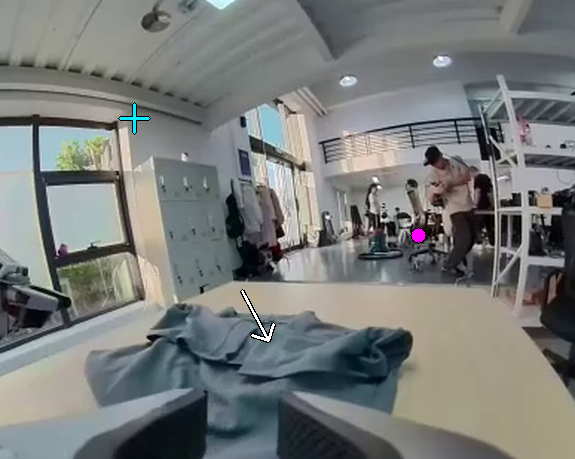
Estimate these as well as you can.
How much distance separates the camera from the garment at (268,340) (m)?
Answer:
0.34 metres
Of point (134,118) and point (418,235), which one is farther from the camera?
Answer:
point (418,235)
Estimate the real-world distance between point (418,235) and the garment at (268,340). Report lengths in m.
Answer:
3.54 metres
